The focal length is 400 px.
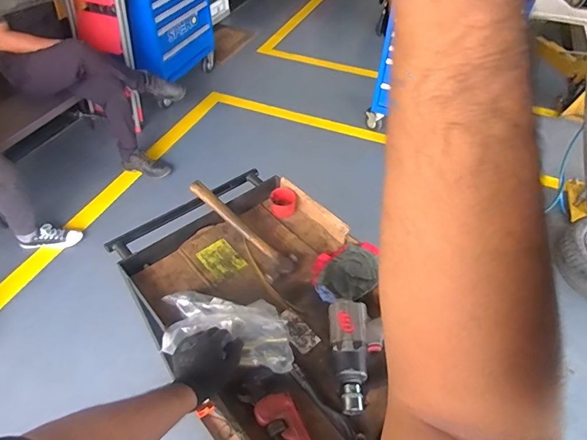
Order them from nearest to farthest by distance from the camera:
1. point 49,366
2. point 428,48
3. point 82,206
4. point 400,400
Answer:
point 428,48 → point 400,400 → point 49,366 → point 82,206

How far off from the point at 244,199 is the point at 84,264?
141.2 centimetres

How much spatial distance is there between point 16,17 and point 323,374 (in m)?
2.350

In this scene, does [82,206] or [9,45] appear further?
[82,206]

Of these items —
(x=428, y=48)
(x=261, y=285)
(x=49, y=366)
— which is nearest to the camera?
(x=428, y=48)

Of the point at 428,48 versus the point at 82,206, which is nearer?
the point at 428,48

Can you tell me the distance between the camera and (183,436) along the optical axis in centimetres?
140.1

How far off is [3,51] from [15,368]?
1.524 m

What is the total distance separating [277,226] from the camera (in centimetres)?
104.0

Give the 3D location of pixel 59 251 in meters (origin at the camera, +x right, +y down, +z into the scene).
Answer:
(-1.211, 0.161, 2.087)

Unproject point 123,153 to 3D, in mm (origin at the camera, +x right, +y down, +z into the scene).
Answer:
(-1015, -397, 2403)

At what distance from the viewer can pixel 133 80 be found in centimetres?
221.2

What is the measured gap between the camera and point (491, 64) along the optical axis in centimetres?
14.3

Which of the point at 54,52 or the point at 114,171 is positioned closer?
the point at 54,52

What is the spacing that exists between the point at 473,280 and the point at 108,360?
6.426 ft

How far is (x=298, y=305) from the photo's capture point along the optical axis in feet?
2.856

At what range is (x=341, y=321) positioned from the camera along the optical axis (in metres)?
0.778

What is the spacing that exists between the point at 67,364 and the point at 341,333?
154.4 cm

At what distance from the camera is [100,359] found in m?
1.802

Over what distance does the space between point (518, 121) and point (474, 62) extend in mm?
31

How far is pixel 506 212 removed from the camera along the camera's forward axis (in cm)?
16.5

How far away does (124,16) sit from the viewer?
2372 millimetres

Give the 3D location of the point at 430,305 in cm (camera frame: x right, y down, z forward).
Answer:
(6.5, 4.1, 18.7)
